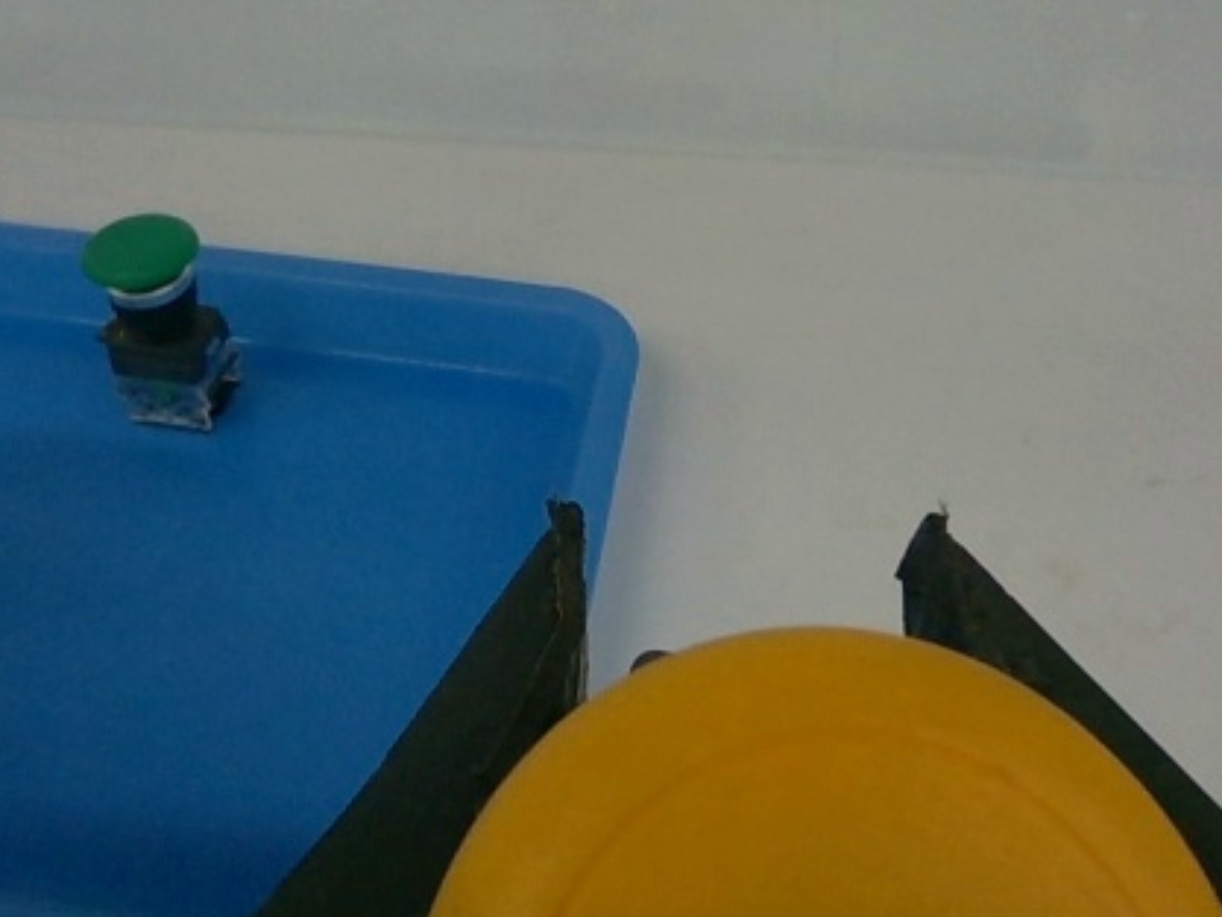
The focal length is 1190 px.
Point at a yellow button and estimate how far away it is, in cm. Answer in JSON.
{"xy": [836, 818], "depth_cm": 6.2}
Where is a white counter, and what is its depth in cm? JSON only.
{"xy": [1085, 396], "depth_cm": 47.2}
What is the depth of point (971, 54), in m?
0.588
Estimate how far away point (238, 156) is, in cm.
58.5
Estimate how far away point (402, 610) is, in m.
0.377
